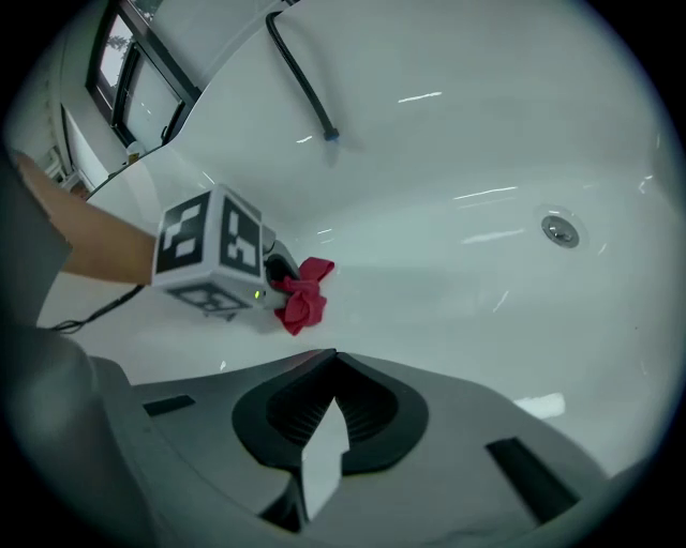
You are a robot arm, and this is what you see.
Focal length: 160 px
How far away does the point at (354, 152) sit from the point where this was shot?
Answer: 24.0cm
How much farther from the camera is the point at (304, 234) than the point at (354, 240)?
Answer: 7.8cm
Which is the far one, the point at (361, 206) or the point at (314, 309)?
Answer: the point at (361, 206)
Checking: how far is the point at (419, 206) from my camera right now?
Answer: 25.2cm
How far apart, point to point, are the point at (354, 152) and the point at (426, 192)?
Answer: 14.2cm
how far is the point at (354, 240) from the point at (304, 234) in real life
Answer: 13.5cm
